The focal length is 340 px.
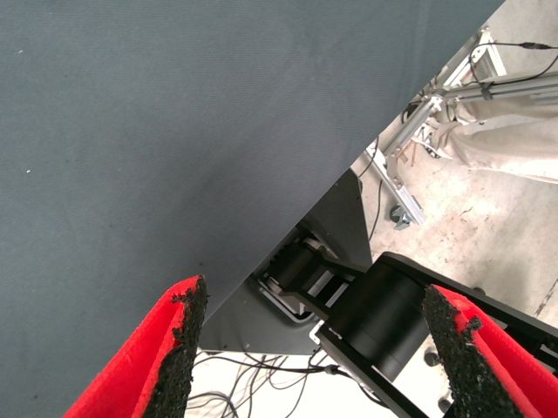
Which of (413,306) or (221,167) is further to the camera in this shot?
(413,306)

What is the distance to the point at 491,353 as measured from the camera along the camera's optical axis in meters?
0.07

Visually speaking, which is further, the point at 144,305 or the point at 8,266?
the point at 144,305

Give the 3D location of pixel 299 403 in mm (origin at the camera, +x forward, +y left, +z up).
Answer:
(1385, -60, -788)

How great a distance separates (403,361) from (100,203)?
0.44 metres

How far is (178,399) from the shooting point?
0.07 meters

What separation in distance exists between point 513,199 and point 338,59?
1955 mm

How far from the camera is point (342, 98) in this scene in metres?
0.23

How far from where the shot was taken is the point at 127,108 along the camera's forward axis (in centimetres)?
17.3

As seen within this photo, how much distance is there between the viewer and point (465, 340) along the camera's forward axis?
0.08 m

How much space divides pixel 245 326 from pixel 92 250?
74.9cm

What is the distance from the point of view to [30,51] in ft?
0.50

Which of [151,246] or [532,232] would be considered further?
[532,232]

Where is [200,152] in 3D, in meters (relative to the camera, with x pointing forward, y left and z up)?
(0.193, 0.048, 0.034)

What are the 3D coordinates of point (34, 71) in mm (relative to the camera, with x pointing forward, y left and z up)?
(155, 115, 65)

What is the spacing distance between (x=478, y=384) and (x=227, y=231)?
15.8cm

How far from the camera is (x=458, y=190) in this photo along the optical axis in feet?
5.16

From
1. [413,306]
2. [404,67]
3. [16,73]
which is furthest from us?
[413,306]

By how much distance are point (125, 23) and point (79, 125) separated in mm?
56

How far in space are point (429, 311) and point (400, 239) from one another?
1.45 metres

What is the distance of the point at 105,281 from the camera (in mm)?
182

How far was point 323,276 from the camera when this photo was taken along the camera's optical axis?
804 millimetres

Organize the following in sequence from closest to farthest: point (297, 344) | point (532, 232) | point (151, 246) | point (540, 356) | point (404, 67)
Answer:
point (151, 246)
point (404, 67)
point (540, 356)
point (297, 344)
point (532, 232)
